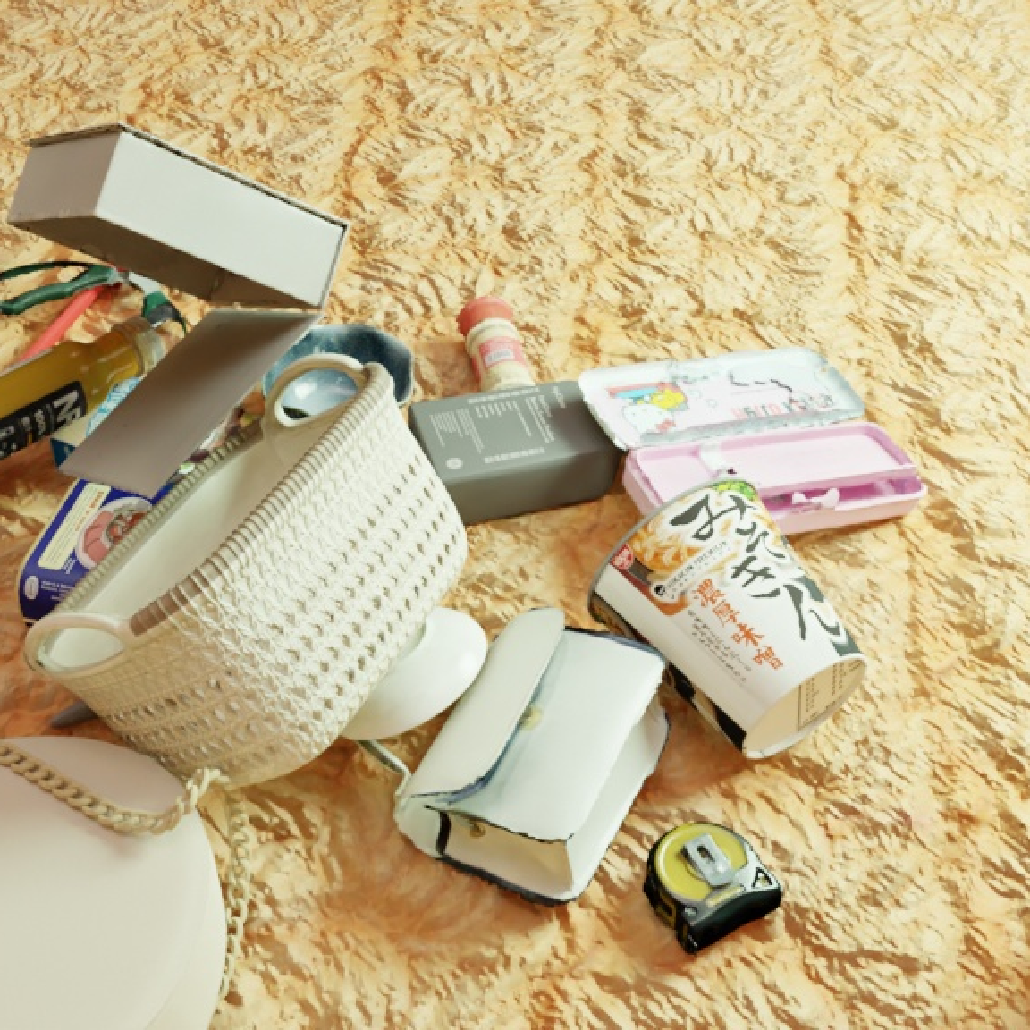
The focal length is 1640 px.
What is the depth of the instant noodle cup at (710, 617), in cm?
93.9
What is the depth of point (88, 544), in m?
1.002
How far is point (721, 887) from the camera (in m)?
0.836
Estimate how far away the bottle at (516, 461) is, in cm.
110.7
